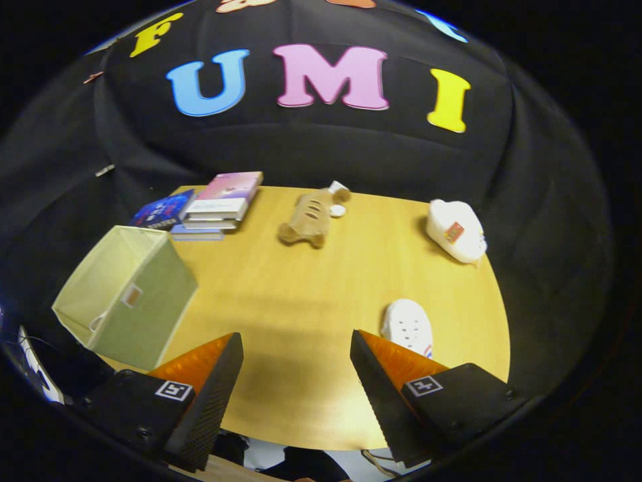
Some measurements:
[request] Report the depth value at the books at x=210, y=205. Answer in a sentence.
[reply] The camera is separated from the books at x=210, y=205 by 52.1 cm.
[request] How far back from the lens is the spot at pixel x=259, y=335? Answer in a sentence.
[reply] The range from the camera to the spot at pixel x=259, y=335 is 34.5 cm.
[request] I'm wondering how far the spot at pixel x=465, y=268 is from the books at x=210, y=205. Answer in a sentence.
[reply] A straight line from the books at x=210, y=205 to the spot at pixel x=465, y=268 would be 69.8 cm long.
